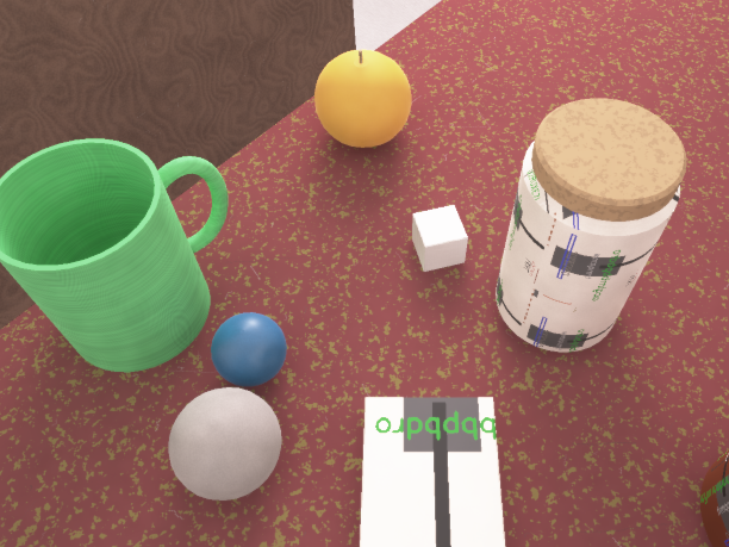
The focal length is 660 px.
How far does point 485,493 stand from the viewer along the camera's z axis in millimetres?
331

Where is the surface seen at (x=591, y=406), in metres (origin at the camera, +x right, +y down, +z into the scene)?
(0.134, 0.078, 0.380)

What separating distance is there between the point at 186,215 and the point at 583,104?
0.285 m

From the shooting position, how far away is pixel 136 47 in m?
0.792

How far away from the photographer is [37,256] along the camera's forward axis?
38.9 centimetres

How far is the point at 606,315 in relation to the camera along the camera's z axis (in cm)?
36.4

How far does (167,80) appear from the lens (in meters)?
0.854

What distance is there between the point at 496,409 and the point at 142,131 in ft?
2.171

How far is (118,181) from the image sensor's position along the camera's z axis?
392 mm

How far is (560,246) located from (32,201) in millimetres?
286

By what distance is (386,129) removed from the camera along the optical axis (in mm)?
471

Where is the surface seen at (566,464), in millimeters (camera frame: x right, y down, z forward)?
(113, 106, 362)

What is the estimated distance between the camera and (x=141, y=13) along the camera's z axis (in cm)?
77.3

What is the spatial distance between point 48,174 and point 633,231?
1.017ft
